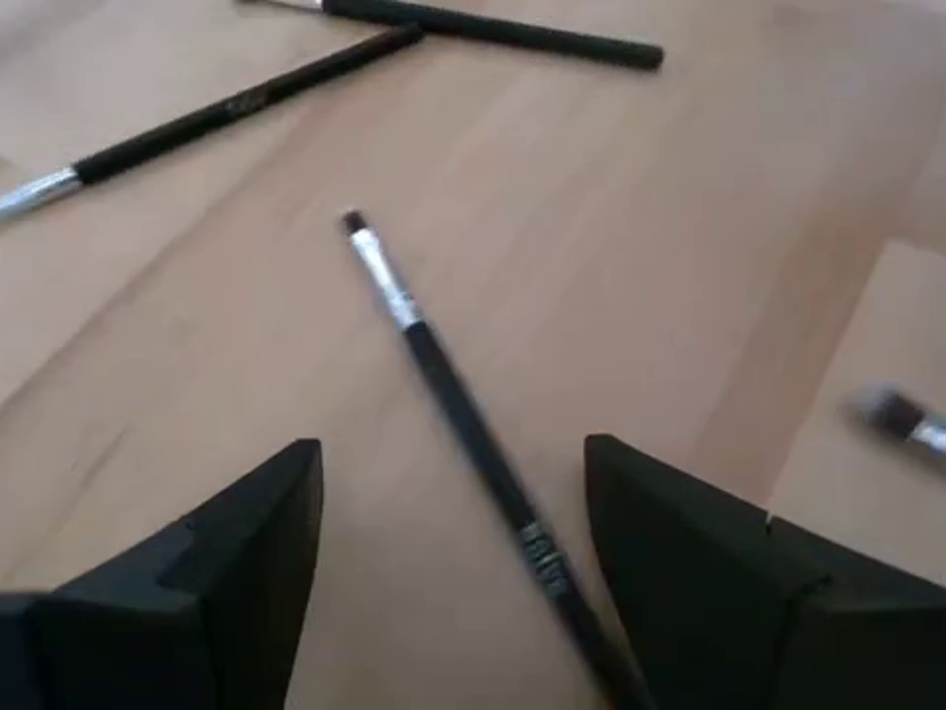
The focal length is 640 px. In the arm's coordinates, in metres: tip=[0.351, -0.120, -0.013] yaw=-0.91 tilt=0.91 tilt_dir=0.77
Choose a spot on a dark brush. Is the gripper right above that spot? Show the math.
Dark brush: at (452, 395)
Where the gripper would land: (458, 472)
Error right in the image ≈ 0.000 m
Error up in the image ≈ 0.013 m
Image right, in the arm's axes = (cos(yaw), sin(yaw)) = (cos(-0.91), sin(-0.91)) = (0.614, -0.790)
Image up, in the arm's axes = (-sin(yaw), cos(yaw)) = (0.790, 0.614)
Move = error right · image right + error up · image up = 0.000 · (0.614, -0.790) + 0.013 · (0.790, 0.614) = (0.010, 0.008) m
Goal = tip + move = (0.351, -0.120) + (0.010, 0.008) = (0.361, -0.112) m
Length of the move = √(0.010² + 0.008²) = 0.013 m
Lined up (within 0.02 m)? 0.013 < 0.02, so yes
